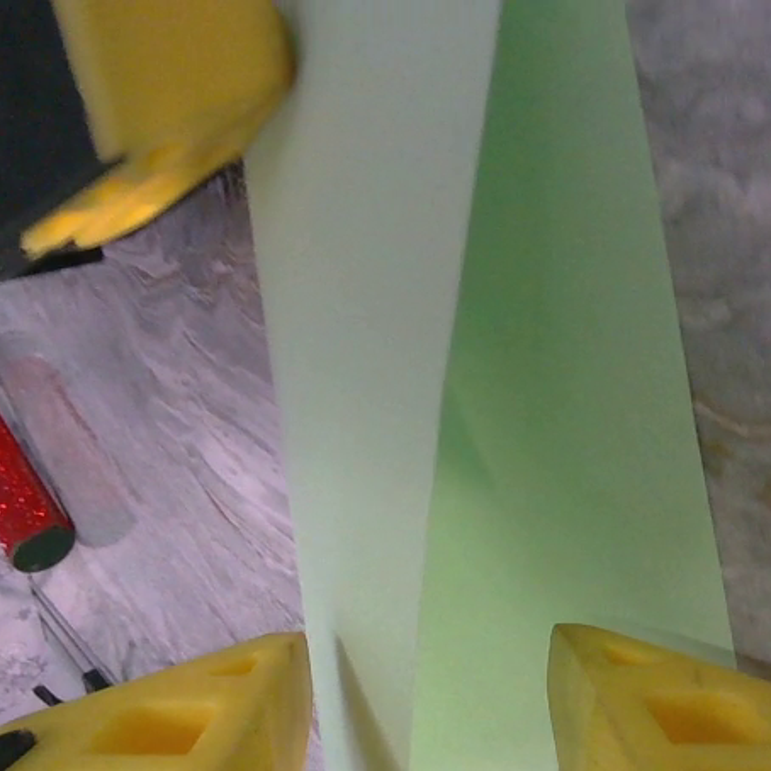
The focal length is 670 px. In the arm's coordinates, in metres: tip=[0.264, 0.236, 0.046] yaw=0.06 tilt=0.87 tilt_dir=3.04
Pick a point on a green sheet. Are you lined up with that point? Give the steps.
Green sheet: pixel (498, 483)
Spot straight below the gripper: (558, 582)
Error right in the picture ~ -0.013 m
Error up in the picture ~ 0.015 m
Picture right, in the arm's axes = (cos(yaw), sin(yaw)) = (cos(0.06), sin(0.06)) = (0.998, 0.060)
Picture up, in the arm's axes = (-sin(yaw), cos(yaw)) = (-0.060, 0.998)
Move = error right * picture right + error up * picture up = -0.013 * (0.998, 0.060) + 0.015 * (-0.060, 0.998) = (-0.014, 0.014) m
Target = tip + move = (0.264, 0.236) + (-0.014, 0.014) = (0.250, 0.250) m
Distance to move = sqrt((-0.014)**2 + 0.014**2) = 0.01980 m
Lined up (within 0.02 m)? 0.01980 < 0.02, so yes
